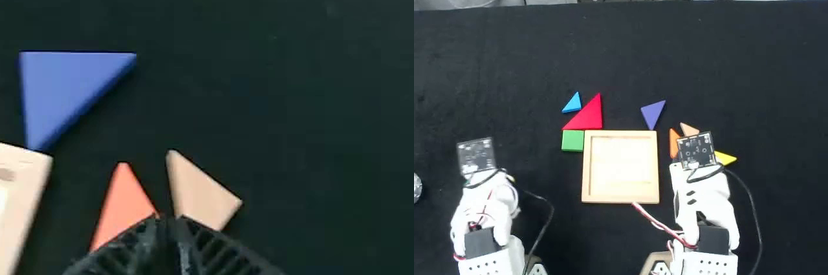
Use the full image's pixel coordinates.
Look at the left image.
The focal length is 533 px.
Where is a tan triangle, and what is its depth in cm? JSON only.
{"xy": [201, 192], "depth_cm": 20.8}
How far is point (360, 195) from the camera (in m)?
0.23
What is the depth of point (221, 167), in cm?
22.0
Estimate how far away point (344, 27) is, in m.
0.29
